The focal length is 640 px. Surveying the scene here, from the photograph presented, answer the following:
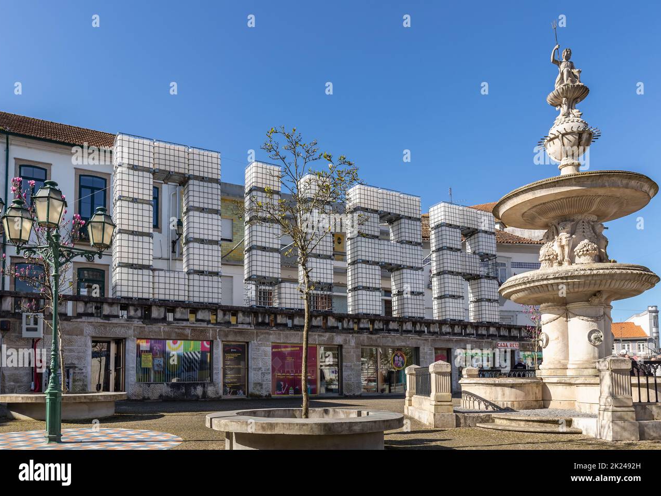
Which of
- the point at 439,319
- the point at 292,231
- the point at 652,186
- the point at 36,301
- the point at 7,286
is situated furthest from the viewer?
the point at 439,319

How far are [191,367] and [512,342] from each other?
62.6 feet

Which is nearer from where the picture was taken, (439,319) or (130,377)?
(130,377)

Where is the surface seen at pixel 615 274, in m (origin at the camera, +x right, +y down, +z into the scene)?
(6.80, 0.63, 15.20)

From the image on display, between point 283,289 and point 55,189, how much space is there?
16.6m

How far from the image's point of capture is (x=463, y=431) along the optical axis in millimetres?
14293

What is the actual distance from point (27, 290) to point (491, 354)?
78.4ft

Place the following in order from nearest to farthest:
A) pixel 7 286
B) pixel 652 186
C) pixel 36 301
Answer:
1. pixel 652 186
2. pixel 36 301
3. pixel 7 286

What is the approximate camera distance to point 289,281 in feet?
115

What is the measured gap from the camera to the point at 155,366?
25038 mm

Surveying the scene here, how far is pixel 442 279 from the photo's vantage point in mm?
34664

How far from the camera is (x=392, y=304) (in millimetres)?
35848

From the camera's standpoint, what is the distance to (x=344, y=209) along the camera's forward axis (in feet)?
113

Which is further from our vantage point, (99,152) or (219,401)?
(99,152)

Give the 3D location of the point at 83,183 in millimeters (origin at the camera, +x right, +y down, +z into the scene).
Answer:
(-12347, -3222, 31735)

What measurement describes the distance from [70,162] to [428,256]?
22063 mm

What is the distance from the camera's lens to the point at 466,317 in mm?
35197

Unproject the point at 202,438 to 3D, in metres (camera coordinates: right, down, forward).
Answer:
(-2.50, 3.73, 12.45)

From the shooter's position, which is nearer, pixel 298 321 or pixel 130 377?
pixel 130 377

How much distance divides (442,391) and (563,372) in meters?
3.45

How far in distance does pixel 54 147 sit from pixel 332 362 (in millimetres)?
17063

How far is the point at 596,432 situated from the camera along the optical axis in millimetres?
12889

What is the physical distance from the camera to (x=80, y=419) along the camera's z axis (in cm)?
1676
